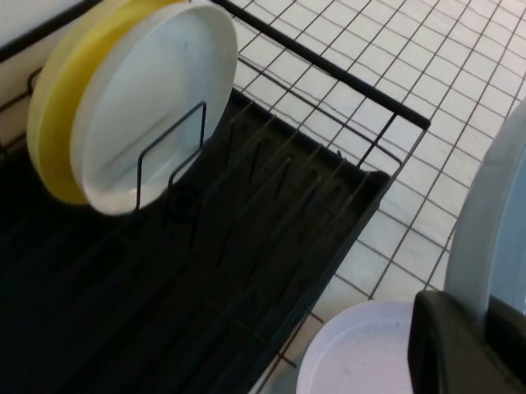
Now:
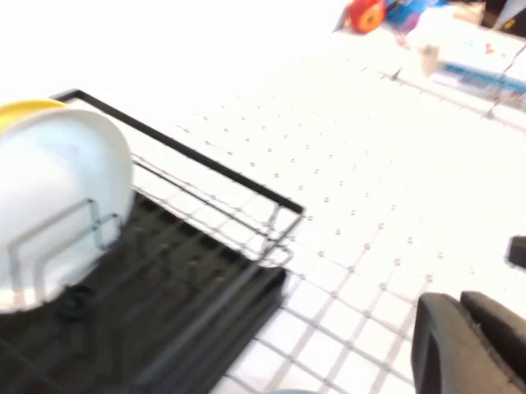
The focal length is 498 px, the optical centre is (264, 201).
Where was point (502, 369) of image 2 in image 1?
on the gripper
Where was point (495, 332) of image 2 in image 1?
on the gripper
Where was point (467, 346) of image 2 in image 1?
on the gripper
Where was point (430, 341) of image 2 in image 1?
on the gripper
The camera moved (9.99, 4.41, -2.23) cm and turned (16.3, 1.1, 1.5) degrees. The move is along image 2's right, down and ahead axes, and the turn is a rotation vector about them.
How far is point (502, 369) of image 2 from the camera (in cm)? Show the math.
In image 1: it moves with the camera, so can't triangulate
Depth by eye ~ 8.1 cm
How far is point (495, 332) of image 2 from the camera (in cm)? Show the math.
In image 1: it moves with the camera, so can't triangulate
Depth by eye ~ 9.6 cm
